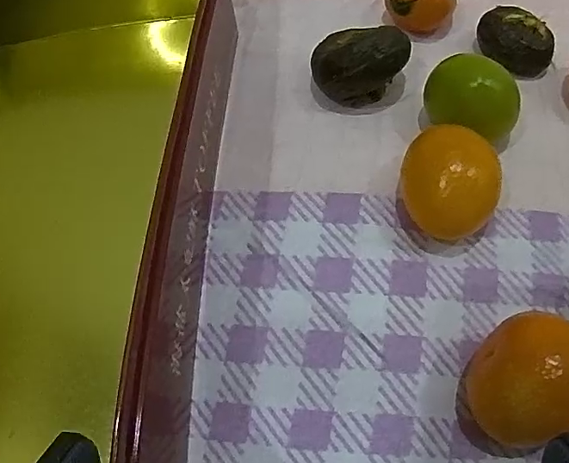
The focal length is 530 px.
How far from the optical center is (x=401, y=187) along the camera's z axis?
0.579 feet

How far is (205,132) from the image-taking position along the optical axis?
0.185 meters

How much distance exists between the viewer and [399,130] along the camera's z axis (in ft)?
0.680

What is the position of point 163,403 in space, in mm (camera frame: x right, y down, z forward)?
(-33, 46, 135)

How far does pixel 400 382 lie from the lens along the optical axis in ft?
0.525

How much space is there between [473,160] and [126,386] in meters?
0.124

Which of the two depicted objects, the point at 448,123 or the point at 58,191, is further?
the point at 58,191

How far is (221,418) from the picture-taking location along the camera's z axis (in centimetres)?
16.0

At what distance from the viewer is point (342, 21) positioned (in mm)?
242

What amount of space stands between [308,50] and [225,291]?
0.121m

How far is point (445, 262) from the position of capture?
179mm

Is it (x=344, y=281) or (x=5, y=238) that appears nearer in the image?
(x=344, y=281)

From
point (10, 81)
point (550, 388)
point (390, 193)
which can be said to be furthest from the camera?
point (10, 81)

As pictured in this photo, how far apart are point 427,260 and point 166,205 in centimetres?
9.1

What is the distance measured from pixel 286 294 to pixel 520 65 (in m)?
0.146

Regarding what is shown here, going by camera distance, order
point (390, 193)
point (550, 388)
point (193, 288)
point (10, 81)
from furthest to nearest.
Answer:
1. point (10, 81)
2. point (390, 193)
3. point (193, 288)
4. point (550, 388)

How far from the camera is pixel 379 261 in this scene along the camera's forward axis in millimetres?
180

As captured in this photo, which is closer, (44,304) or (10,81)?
(44,304)

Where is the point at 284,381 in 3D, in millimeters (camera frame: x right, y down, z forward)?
(0, 48, 165)

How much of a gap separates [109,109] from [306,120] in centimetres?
8.9

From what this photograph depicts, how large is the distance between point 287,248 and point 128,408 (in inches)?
3.45

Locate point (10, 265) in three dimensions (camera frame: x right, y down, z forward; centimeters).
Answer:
(-11.1, 1.1, 19.4)

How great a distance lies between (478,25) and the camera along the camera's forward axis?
0.722 feet
